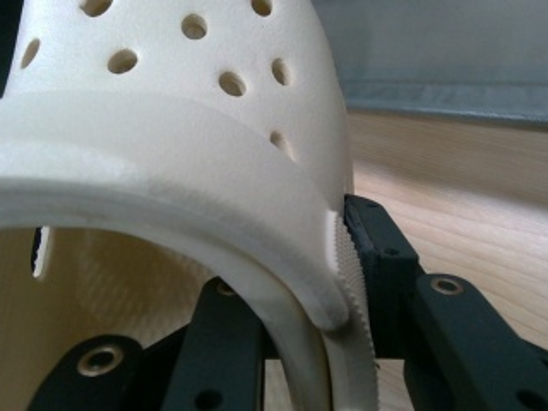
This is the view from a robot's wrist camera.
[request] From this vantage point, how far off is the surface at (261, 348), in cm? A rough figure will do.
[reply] 6 cm
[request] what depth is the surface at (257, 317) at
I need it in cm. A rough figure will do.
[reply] 7 cm
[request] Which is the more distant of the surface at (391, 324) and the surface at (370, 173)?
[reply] the surface at (370, 173)
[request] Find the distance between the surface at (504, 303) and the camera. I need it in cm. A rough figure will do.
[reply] 21 cm
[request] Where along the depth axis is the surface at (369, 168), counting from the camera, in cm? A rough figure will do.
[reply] 31 cm
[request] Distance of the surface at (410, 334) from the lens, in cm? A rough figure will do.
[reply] 7 cm
